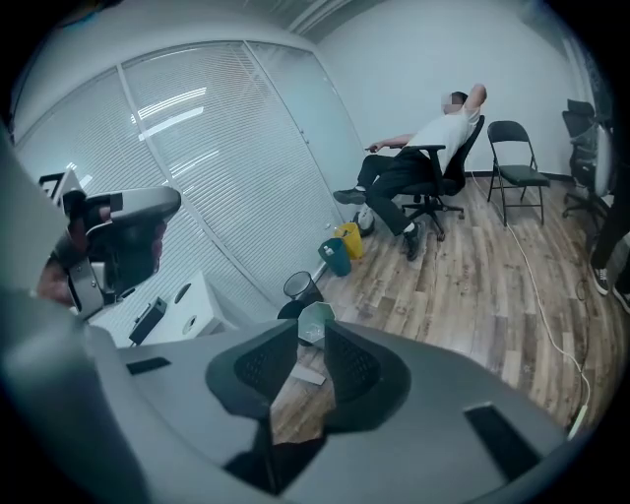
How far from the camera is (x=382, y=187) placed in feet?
3.32

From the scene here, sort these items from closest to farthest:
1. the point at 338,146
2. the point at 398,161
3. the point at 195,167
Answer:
the point at 195,167 < the point at 398,161 < the point at 338,146

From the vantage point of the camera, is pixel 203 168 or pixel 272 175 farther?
pixel 272 175

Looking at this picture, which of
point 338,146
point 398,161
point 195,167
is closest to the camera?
point 195,167

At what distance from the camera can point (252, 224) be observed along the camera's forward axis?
909mm

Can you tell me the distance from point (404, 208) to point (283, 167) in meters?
1.32

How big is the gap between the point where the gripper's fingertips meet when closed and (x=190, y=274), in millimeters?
883

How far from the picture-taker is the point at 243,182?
0.84 meters

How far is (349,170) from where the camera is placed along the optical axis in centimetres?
159.5

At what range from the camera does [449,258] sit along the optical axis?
2.674 ft

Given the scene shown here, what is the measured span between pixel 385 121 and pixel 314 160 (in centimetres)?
121.8

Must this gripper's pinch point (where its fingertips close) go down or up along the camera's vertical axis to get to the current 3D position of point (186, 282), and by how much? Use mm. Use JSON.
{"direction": "down", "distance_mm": 132}

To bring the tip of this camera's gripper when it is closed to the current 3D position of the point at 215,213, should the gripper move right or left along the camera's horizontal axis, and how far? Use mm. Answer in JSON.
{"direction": "left", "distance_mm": 560}

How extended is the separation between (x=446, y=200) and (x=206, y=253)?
7.006ft

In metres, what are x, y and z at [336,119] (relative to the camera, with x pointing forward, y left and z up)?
(1.389, -0.253, 1.492)

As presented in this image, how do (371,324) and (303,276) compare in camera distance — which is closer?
(371,324)

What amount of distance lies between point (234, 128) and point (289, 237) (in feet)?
2.82

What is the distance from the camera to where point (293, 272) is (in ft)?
3.80

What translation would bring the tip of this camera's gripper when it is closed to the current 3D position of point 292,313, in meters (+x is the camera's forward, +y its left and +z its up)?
(0.838, 0.137, -0.385)

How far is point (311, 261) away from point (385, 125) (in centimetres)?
191.6

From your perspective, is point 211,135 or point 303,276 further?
point 303,276

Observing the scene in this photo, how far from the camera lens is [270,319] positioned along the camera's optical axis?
1.03 m

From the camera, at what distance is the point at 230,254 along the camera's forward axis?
824 millimetres

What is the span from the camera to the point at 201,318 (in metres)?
0.28

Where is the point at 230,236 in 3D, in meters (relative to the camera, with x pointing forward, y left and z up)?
(0.819, 0.499, 0.070)

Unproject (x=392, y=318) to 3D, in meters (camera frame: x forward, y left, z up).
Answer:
(0.747, -0.446, -0.401)

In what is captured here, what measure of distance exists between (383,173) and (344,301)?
3.306 feet
